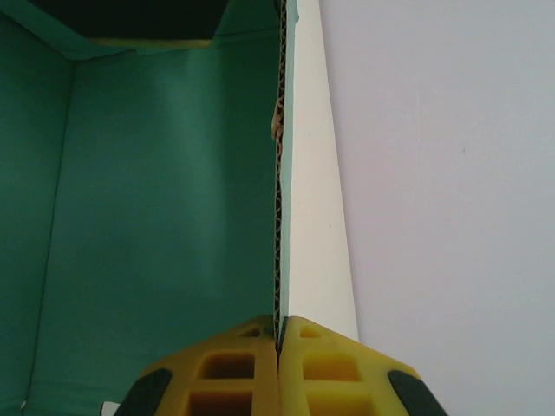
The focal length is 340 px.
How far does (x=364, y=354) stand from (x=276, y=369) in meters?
0.019

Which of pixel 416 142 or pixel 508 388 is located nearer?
pixel 416 142

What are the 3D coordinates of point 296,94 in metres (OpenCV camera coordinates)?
(0.019, -0.127, 0.382)

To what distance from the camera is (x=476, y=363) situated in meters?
0.535

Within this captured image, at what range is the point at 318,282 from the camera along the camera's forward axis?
17.13 inches

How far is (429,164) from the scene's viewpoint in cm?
47.0

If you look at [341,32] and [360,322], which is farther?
[360,322]

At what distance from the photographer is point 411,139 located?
470 millimetres

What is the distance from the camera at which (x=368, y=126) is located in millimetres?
489

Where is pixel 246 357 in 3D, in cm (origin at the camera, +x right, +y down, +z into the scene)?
(-0.7, 3.2, 7.2)

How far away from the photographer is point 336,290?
0.504m

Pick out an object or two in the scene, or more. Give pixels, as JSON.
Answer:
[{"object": "box", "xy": [164, 198]}]

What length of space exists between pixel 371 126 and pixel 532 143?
0.649 feet

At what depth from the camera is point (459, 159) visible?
0.453m

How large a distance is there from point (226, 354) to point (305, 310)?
13.21 inches

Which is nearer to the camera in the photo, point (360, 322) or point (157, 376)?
point (157, 376)

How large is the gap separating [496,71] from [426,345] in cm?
42.6

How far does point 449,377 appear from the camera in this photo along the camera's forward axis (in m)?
0.563
